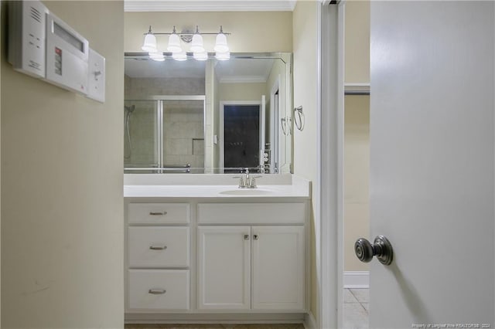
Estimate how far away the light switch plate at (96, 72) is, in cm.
68.9
